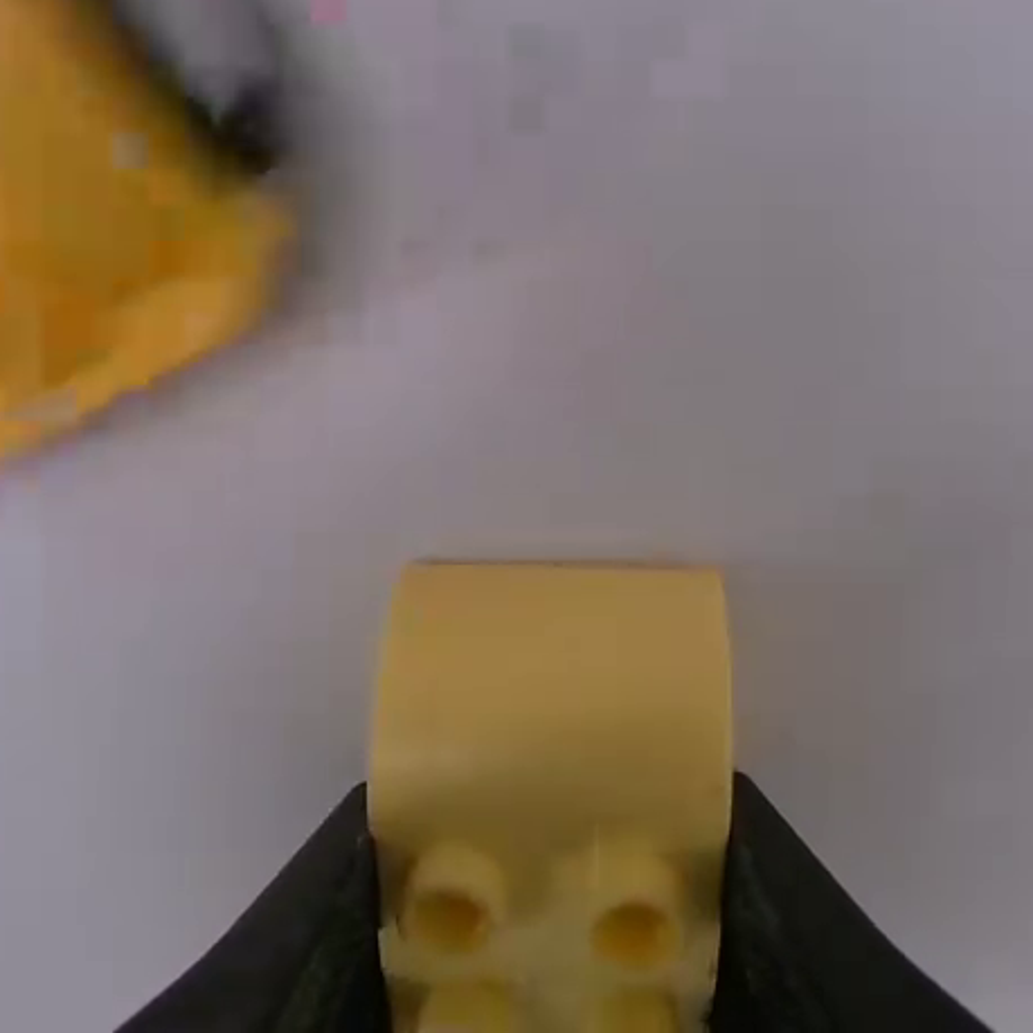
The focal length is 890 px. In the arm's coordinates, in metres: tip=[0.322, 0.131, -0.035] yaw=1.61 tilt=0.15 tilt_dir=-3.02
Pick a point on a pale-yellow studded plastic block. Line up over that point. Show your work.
Pale-yellow studded plastic block: at (550, 674)
Spot straight below the gripper: (553, 826)
Gap right in the picture ≈ 0.000 m
Gap up in the picture ≈ 0.023 m
Picture right, in the arm's axes = (cos(yaw), sin(yaw)) = (cos(1.61), sin(1.61)) = (-0.039, 0.999)
Picture up, in the arm's axes = (-sin(yaw), cos(yaw)) = (-0.999, -0.039)
Move = gap right · picture right + gap up · picture up = 0.000 · (-0.039, 0.999) + 0.023 · (-0.999, -0.039) = (-0.023, -0.001) m
Target = tip + move = (0.322, 0.131) + (-0.023, -0.001) = (0.299, 0.130) m
Distance to move = √((-0.023)² + (-0.001)²) = 0.023 m
Lined up to begin with (within 0.02 m)? 0.023 ≥ 0.02, so no
